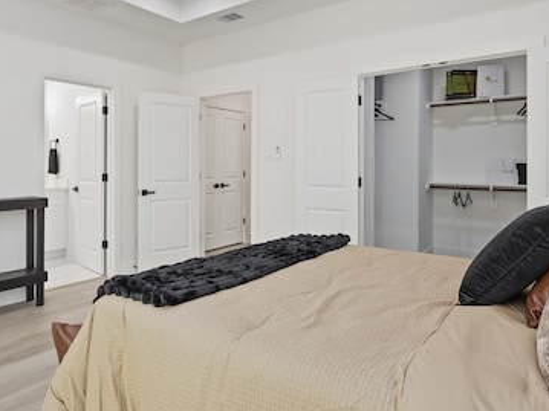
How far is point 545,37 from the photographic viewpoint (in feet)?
11.0

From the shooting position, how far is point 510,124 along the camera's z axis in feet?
17.3

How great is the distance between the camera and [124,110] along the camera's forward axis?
4.71 metres

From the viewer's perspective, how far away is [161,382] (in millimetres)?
1421

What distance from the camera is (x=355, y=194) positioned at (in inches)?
164

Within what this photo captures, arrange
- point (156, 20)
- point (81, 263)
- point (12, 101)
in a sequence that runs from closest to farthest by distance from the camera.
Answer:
point (12, 101) < point (156, 20) < point (81, 263)

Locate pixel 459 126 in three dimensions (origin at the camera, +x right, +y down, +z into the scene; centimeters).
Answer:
(218, -99, 556)

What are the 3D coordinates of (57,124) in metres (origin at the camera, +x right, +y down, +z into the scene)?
(-2.95, -1.10, 5.51)

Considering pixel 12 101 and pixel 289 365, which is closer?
pixel 289 365

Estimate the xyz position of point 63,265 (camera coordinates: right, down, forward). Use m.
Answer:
(-2.65, 0.74, 5.24)

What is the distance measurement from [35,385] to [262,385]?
6.17 ft

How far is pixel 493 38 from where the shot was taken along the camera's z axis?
3542 mm

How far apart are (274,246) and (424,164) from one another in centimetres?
356

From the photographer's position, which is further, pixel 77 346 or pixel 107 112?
pixel 107 112

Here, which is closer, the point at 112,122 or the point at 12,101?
the point at 12,101

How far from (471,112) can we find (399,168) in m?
1.05

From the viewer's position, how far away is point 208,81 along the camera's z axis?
17.0ft

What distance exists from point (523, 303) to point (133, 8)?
3.93 meters

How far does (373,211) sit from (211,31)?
2875mm

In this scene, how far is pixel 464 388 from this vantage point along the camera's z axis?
1079 mm

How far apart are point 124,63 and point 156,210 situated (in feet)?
5.64

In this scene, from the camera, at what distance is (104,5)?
3.90 metres

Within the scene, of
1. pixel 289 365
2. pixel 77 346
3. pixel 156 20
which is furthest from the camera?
pixel 156 20
